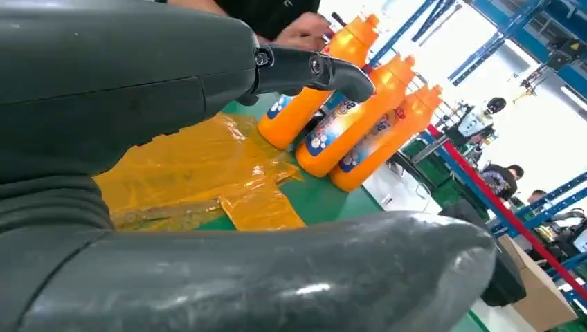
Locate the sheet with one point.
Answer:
(187, 167)

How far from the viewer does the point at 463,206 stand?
947 mm

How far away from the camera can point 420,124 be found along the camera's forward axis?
0.615 metres
